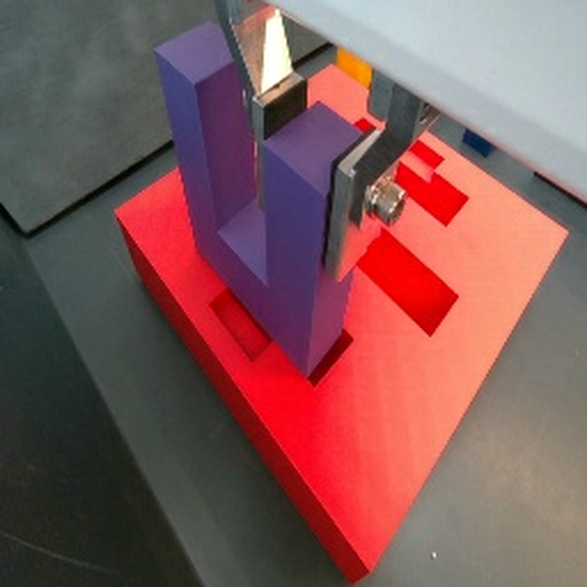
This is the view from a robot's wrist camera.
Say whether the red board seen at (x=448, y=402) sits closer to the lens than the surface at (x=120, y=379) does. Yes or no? Yes
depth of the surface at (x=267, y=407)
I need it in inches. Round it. Roughly 7 inches
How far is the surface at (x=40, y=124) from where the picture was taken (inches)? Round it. Roughly 12 inches
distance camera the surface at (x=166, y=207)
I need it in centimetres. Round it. Roughly 25 centimetres
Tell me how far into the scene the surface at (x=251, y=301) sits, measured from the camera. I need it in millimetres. Roughly 204 millimetres
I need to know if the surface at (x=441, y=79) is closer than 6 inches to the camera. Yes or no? Yes
